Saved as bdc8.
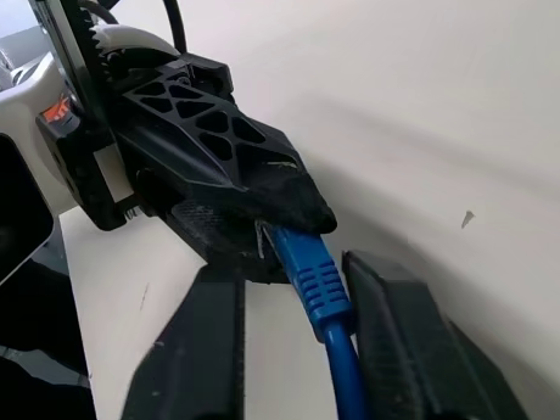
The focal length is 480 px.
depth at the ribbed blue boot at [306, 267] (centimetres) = 9.6
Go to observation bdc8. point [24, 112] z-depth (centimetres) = 16.0
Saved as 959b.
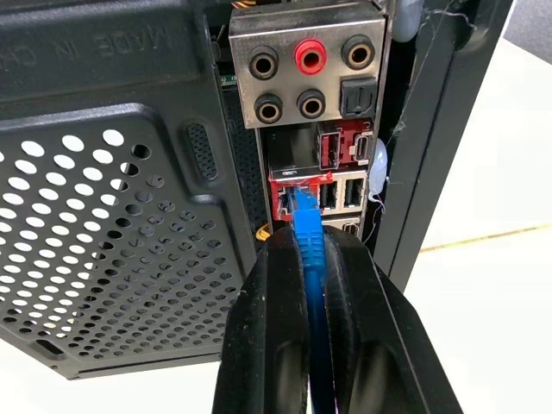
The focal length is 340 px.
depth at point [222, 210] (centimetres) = 11.1
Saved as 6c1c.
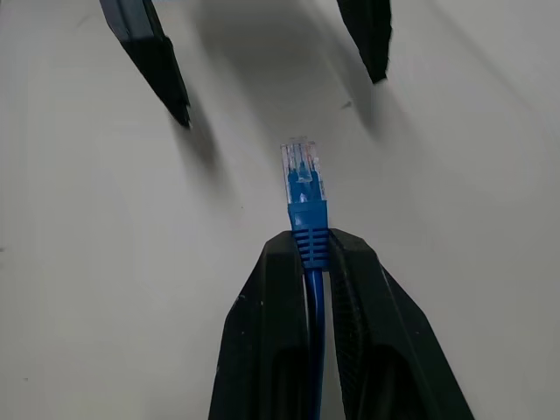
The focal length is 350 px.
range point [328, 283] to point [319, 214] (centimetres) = 2.7
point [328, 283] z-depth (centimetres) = 11.0
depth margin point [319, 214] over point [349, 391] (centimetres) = 2.8
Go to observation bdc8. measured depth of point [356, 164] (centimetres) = 20.0
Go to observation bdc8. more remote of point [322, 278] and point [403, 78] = point [403, 78]
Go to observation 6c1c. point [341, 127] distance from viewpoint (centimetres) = 15.3
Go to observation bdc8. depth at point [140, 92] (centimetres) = 14.3
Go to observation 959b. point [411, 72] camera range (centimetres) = 8.7
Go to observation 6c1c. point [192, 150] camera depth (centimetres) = 14.7
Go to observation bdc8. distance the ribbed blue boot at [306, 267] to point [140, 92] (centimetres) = 8.1
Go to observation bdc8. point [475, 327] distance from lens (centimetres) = 13.8
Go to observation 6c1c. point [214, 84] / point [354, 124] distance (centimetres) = 6.8
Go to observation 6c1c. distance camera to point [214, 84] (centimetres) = 16.3
